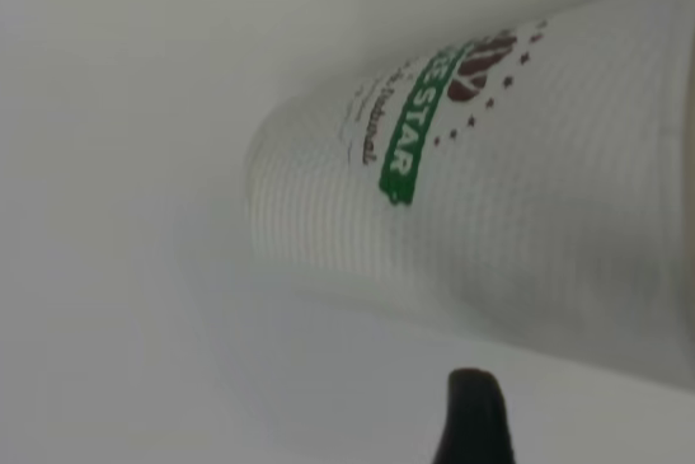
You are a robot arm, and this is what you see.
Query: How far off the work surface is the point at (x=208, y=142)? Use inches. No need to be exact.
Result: 0
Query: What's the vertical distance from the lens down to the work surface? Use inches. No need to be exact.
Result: 9
